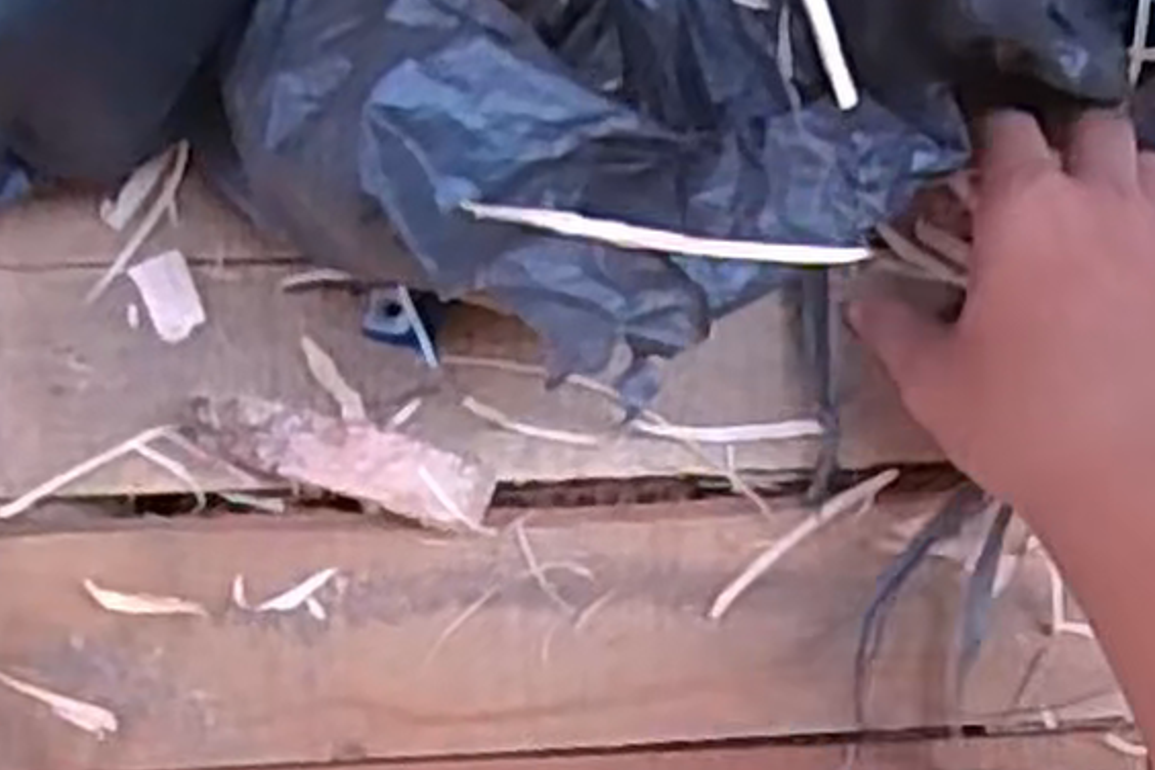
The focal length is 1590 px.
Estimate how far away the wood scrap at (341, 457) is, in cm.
45.1
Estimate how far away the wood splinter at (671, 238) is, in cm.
39.6
